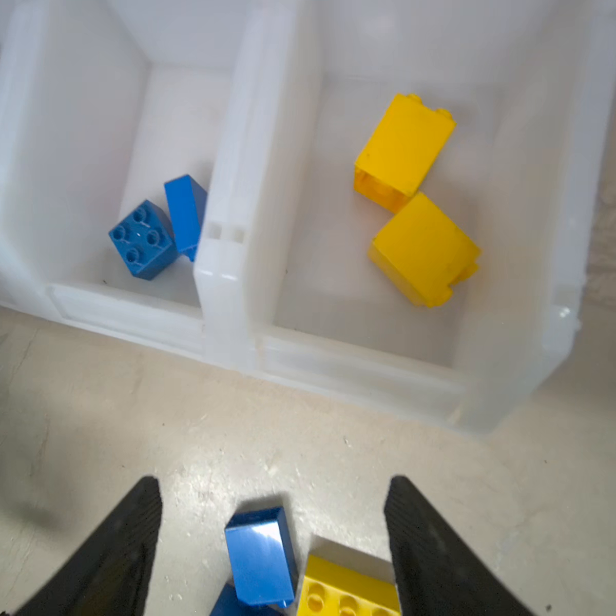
(1) How far away is the yellow brick at (339, 591) from the hand's fingertips?
a: 110 cm b: 53 cm c: 25 cm d: 12 cm
Solution: d
(2) How far does the yellow lego at (393, 163) sit from the gripper fingertips?
a: 30 cm b: 7 cm c: 15 cm
Solution: c
(3) how about the blue lego at (140, 236), up or down from the tool axis in the gripper cam?
a: up b: down
Solution: a
(4) How far does the hand need to go straight ahead to be even with the blue lego at (140, 236)?
a: 14 cm b: 5 cm c: 23 cm d: 9 cm
Solution: a
(5) Where's the blue brick at (185, 193) relative to the claw, left or right?
a: right b: left
Solution: b
(6) How far should the fingers shift up or down, in the wrist frame, to be in line with the blue brick at (185, 193)?
a: 5 cm up b: 5 cm down
Solution: a
(7) How far past the fingertips, in the pointing direction, is the blue brick at (185, 193)?
a: 14 cm b: 9 cm c: 22 cm d: 5 cm
Solution: a
